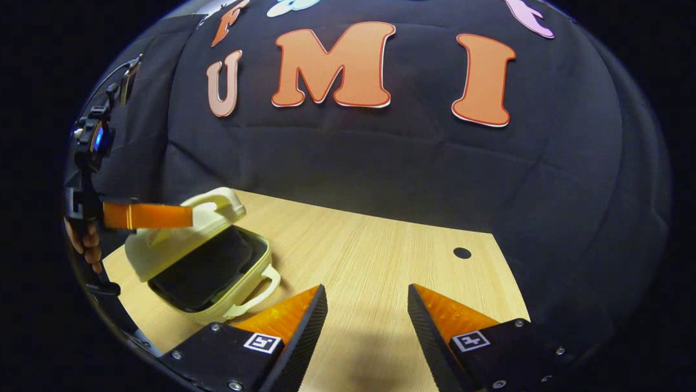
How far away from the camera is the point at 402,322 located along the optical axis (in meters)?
0.307

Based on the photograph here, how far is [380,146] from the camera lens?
54.3cm

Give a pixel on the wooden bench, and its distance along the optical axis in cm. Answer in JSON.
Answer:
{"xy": [387, 265], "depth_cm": 46.7}

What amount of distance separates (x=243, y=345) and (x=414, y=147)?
0.546 m

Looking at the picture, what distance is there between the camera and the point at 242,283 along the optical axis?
29.9 cm

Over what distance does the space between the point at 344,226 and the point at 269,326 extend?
55.5 cm

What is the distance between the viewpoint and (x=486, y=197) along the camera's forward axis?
0.512 meters

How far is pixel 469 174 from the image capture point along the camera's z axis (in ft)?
1.634

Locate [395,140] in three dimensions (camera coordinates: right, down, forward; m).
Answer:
(0.121, -0.164, 0.521)

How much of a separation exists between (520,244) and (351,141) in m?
0.672

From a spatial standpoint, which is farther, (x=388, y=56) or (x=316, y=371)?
(x=388, y=56)

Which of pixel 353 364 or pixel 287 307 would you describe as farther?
pixel 353 364

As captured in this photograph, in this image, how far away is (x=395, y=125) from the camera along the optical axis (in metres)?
0.500

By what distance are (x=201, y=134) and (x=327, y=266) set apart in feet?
2.537

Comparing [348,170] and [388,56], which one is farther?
[348,170]

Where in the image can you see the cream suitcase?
[207,265]

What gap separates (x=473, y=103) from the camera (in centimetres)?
40.2

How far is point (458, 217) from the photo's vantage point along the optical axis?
0.577 meters

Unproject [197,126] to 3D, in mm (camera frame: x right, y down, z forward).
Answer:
(-632, -349, 683)
